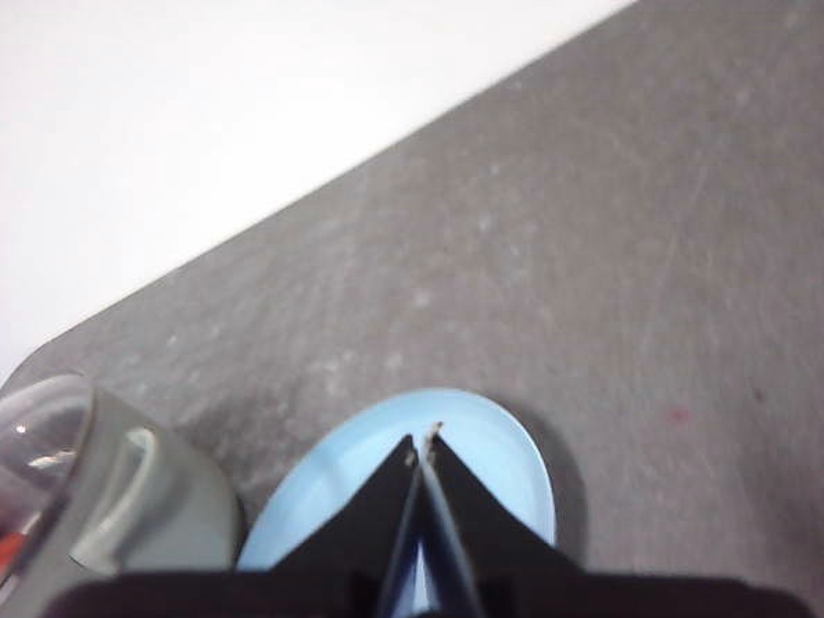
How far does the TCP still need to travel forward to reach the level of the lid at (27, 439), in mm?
271 millimetres.
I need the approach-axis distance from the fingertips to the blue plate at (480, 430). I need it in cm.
20.0 centimetres.
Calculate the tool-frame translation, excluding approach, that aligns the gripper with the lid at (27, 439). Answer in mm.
Left: 278 millimetres, down: 160 millimetres.
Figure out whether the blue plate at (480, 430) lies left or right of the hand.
Right.
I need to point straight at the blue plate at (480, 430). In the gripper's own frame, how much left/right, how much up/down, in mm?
Right: 35 millimetres, down: 112 millimetres.
